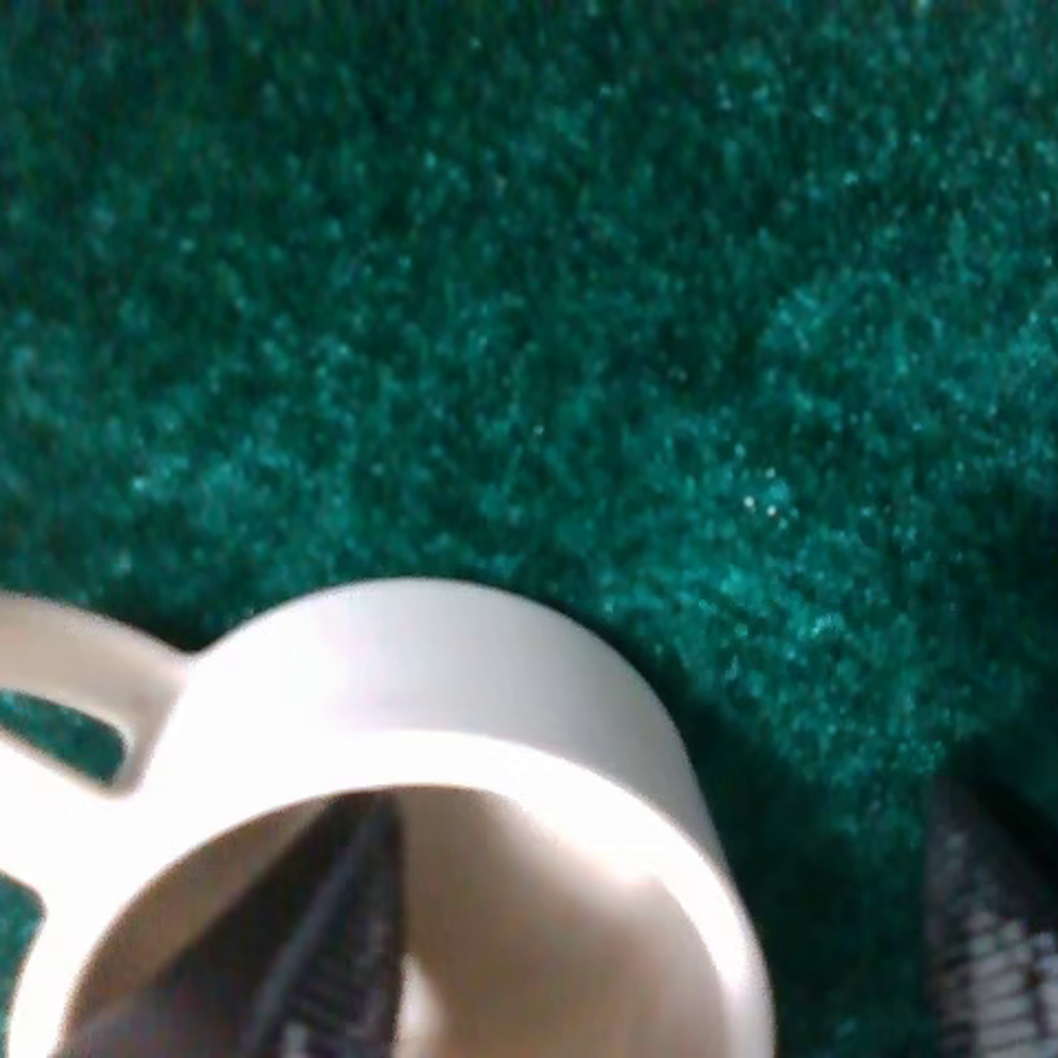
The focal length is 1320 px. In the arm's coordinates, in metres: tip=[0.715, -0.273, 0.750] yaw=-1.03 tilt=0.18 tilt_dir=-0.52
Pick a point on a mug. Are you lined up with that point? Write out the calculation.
Mug: pixel (580, 926)
Where the gripper would land: (675, 878)
Gap right in the image ≈ -0.008 m
Gap up in the image ≈ -0.011 m
Image right, in the arm's axes = (cos(yaw), sin(yaw)) = (cos(-1.03), sin(-1.03)) = (0.515, -0.857)
Image up, in the arm's axes = (-sin(yaw), cos(yaw)) = (0.857, 0.515)
Move = gap right × image right + gap up × image up = -0.008 × (0.515, -0.857) + (-0.011) × (0.857, 0.515) = (-0.014, 0.001) m
New position = tip + move = (0.715, -0.273) + (-0.014, 0.001) = (0.701, -0.272) m
Length of the move = √((-0.014)² + 0.001²) = 0.014 m
Lined up (within 0.02 m)? 0.014 < 0.02, so yes
